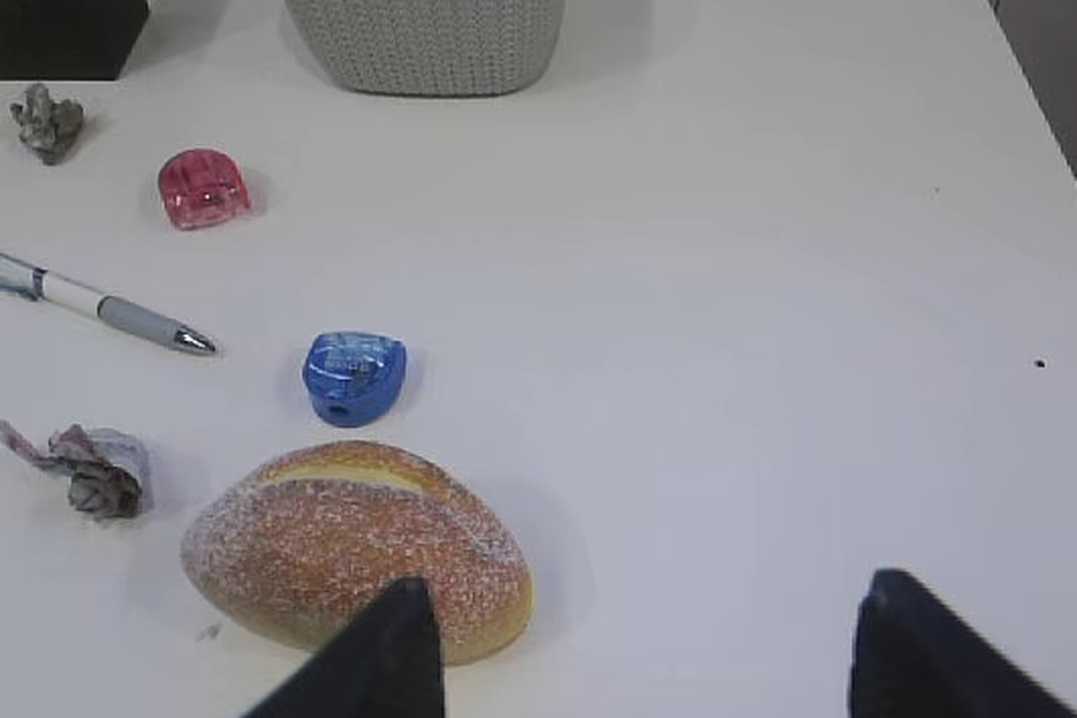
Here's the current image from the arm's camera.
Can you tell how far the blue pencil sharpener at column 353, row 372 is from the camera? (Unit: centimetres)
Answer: 40.0 centimetres.
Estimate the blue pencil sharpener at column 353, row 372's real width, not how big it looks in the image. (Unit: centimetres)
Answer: 3.7 centimetres.
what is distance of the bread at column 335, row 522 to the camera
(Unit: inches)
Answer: 12.1 inches.
